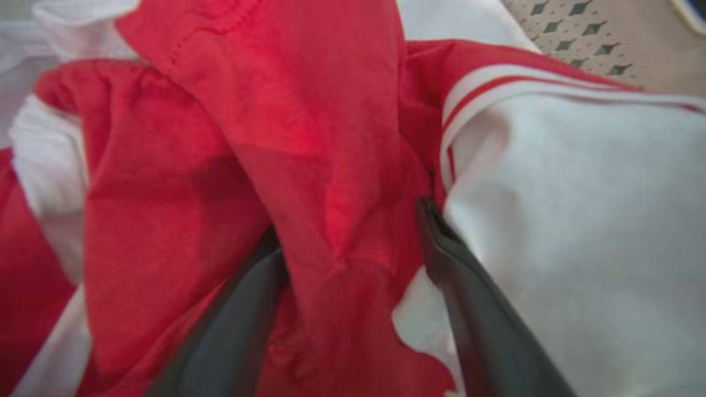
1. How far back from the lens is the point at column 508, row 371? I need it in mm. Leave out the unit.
73
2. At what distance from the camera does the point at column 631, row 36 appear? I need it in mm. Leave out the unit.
125
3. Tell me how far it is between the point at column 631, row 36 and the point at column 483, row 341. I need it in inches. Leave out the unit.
6.5
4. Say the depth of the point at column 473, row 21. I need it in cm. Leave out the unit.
16.2
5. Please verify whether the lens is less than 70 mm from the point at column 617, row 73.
No.
